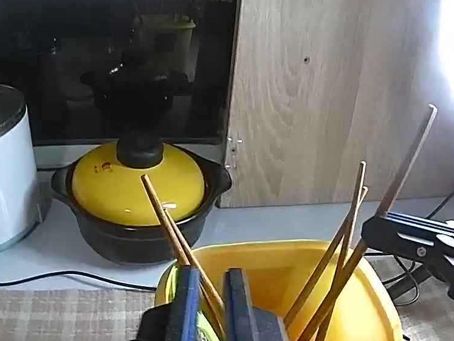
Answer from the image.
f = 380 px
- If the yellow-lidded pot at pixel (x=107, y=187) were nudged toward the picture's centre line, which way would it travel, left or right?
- Right.
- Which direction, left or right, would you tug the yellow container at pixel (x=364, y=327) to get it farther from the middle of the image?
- Right.
